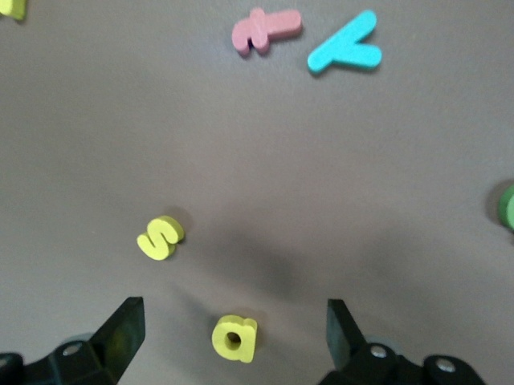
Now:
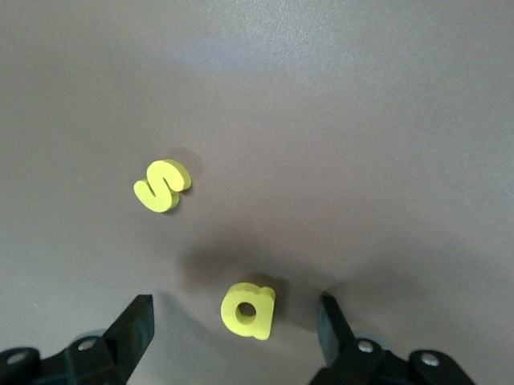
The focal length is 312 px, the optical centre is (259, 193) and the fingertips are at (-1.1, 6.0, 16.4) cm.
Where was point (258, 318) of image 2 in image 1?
[242, 344]
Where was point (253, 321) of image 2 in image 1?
[239, 347]
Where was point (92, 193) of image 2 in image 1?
[103, 244]
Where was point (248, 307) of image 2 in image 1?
[234, 336]
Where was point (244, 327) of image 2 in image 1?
[232, 353]
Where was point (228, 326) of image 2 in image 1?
[218, 351]
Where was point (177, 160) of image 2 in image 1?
[172, 216]
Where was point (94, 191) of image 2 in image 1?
[104, 242]
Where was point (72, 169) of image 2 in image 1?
[85, 225]
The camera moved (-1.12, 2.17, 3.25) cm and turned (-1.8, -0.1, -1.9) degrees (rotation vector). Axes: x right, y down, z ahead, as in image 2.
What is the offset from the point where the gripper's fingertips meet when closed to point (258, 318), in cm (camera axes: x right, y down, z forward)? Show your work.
In image 1: (242, 344)
Lens distortion: small
Corrected for the turn = (242, 344) rotated by (1.8, 0.1, 1.9) degrees = (238, 331)
Shift in x = 238 - 258 = -20 px
Pixels from centre = 238 - 259 = -21 px
Depth = (focal length × move right - pixels from centre × move ahead) / shift = (312 × (-1.12) - (-21) × 3.25) / (-20) = (-349.44 - (-68.25)) / (-20) = -281.19 / (-20) = 14.1 cm
Right of the camera = (x - centre x) × depth / focal length = (258 - 259) × 14.1 / 312 = 0.0 cm
Down from the camera = (y - centre y) × depth / focal length = (318 - 193) × 14.1 / 312 = 5.6 cm
From the fingertips = (right, down, depth) - fingertips = (0.0, 5.6, 14.1) - (-1.1, 6.0, 16.4) = (1.1, -0.4, -2.3) cm
Between the fingers? yes
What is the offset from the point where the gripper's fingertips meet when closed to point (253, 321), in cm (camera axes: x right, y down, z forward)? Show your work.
In image 1: (239, 347)
Lens distortion: small
Corrected for the turn = (239, 347) rotated by (1.8, 0.1, 1.9) degrees = (235, 334)
Shift in x = 235 - 253 = -18 px
Pixels from centre = 235 - 259 = -24 px
Depth = (focal length × move right - pixels from centre × move ahead) / shift = (312 × (-1.12) - (-24) × 3.25) / (-18) = (-349.44 - (-78)) / (-18) = -271.44 / (-18) = 15.1 cm
Right of the camera = (x - centre x) × depth / focal length = (253 - 259) × 15.1 / 312 = -0.3 cm
Down from the camera = (y - centre y) × depth / focal length = (321 - 193) × 15.1 / 312 = 6.2 cm
From the fingertips = (right, down, depth) - fingertips = (-0.3, 6.2, 15.1) - (-1.1, 6.0, 16.4) = (0.8, 0.2, -1.3) cm
Between the fingers? yes
